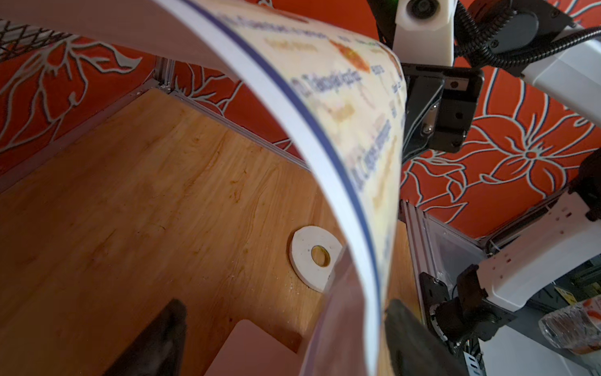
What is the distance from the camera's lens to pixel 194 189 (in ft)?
1.625

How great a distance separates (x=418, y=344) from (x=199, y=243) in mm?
414

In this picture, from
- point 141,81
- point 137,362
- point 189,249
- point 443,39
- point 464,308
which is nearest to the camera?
point 137,362

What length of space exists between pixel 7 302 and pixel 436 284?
0.719 metres

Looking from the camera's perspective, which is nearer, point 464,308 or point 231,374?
point 231,374

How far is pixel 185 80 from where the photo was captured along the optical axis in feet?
2.208

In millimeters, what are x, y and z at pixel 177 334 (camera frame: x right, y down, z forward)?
(-41, 45, 93)

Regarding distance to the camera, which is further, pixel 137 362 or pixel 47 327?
pixel 47 327

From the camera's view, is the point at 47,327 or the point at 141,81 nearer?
the point at 47,327

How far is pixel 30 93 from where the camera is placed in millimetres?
355

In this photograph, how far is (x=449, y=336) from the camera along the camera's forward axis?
0.550m

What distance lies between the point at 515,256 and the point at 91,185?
67.6cm

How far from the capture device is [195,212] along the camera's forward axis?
469 mm

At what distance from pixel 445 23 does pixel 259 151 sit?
1.619 feet

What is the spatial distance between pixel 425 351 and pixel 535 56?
12.83 inches

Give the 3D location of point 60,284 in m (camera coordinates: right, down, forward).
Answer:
(-0.292, 0.109, 0.329)

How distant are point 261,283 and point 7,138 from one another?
16.32 inches

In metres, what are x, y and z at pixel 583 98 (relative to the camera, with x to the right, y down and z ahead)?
(0.301, -0.090, 0.292)

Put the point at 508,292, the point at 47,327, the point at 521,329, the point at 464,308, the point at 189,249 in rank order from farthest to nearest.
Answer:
the point at 521,329 → the point at 464,308 → the point at 508,292 → the point at 189,249 → the point at 47,327

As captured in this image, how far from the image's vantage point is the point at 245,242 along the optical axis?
483 mm

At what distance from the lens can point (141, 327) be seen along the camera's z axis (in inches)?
13.59

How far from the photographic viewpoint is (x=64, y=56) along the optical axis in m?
0.377

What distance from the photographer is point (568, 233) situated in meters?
0.393
